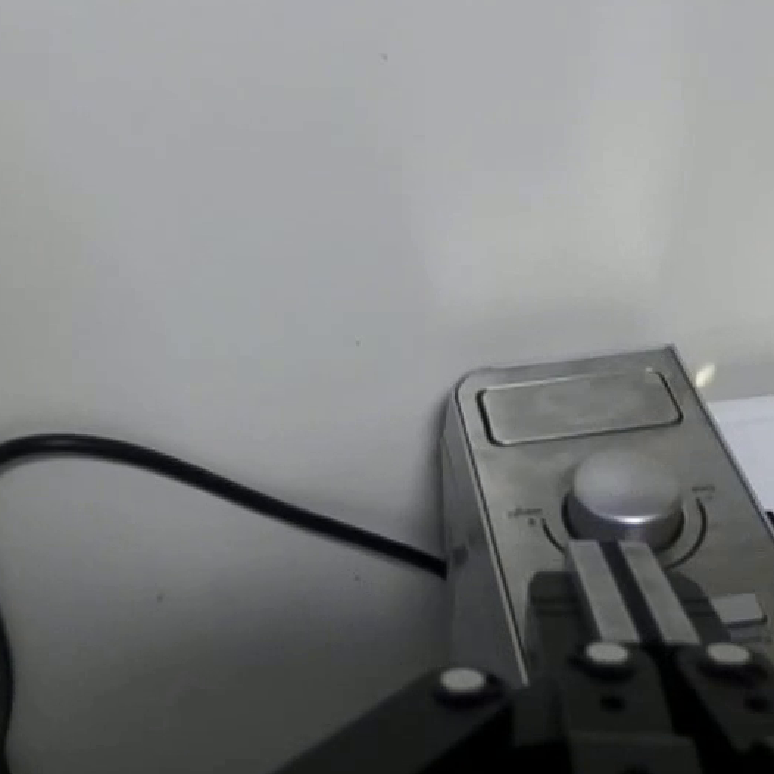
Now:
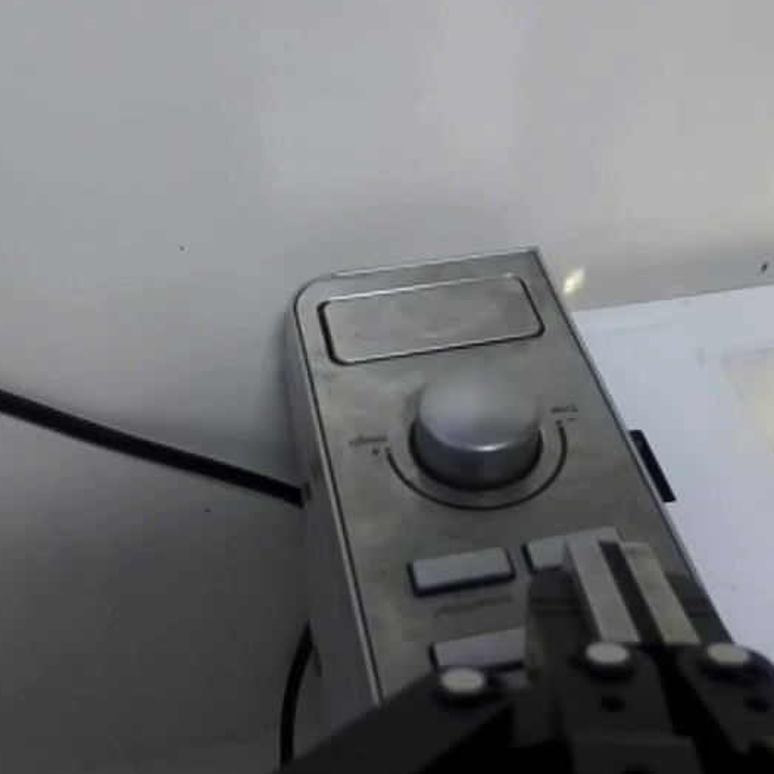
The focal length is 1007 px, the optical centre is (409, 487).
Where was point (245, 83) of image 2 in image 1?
[424, 204]
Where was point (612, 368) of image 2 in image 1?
[744, 455]
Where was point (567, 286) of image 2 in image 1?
[700, 379]
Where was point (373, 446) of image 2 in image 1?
[529, 517]
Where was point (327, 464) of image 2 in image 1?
[488, 531]
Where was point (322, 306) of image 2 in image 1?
[480, 395]
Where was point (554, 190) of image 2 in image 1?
[690, 294]
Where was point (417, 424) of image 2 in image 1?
[569, 498]
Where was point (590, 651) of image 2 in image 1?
on the gripper
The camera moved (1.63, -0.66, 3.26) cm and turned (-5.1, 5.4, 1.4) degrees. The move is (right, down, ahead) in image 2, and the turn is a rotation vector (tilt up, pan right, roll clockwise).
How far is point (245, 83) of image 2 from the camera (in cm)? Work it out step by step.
Same point in image 1: (424, 204)
Lens distortion: small
With the camera's turn undone = (424, 204) rotated by (5.1, -5.4, -1.4) degrees = (320, 104)
Disparity in x = 320 - 245 = 75 px
Pixels from centre = 320 - 409 = -89 px
Depth = (focal length × move right - pixels from centre × move ahead) / disparity = (1007 × 1.63 - (-89) × 3.26) / 75 = (1641.41 - (-290.14)) / 75 = 1931.55 / 75 = 25.8 cm
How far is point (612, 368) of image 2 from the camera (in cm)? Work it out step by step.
Same point in image 1: (744, 455)
Lens distortion: small
With the camera's turn undone = (744, 455) rotated by (5.1, -5.4, -1.4) degrees = (641, 360)
Disparity in x = 641 - 612 = 29 px
Pixels from centre = 641 - 409 = 232 px
Depth = (focal length × move right - pixels from centre × move ahead) / disparity = (1007 × 1.63 - 232 × 3.26) / 29 = (1641.41 - 756.32) / 29 = 885.09 / 29 = 30.5 cm
